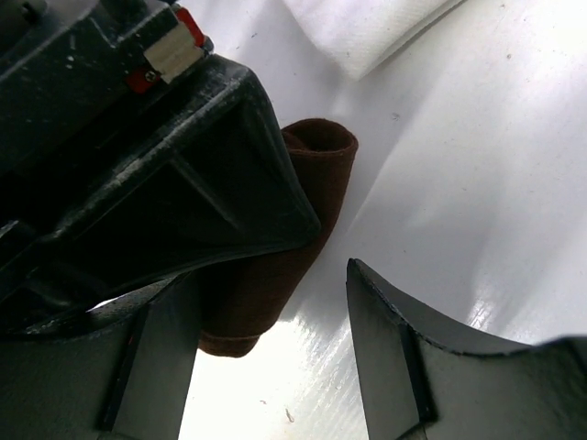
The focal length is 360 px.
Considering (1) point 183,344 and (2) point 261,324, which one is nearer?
(1) point 183,344

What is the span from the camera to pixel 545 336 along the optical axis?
0.430ft

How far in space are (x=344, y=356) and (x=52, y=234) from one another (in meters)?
0.130

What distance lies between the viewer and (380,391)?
9.4 cm

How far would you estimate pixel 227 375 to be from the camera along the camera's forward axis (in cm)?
18.5

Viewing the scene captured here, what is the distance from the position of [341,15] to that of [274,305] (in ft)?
0.396

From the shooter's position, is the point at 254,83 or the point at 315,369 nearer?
the point at 254,83

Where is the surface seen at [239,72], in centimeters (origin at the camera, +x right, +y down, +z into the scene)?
(-1.1, -3.0, 7.2)

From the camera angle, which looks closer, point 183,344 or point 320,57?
point 183,344

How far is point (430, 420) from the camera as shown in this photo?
0.216 feet

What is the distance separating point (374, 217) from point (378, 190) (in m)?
0.012

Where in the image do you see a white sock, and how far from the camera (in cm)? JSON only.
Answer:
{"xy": [367, 31], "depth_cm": 13.7}

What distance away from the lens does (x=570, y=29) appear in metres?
0.125

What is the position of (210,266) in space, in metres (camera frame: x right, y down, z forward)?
(-0.031, 0.017, 0.136)

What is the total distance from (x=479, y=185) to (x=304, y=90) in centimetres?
8.5

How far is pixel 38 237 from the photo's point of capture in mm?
66

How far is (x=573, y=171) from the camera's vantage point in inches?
4.95

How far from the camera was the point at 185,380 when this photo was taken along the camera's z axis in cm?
12.0
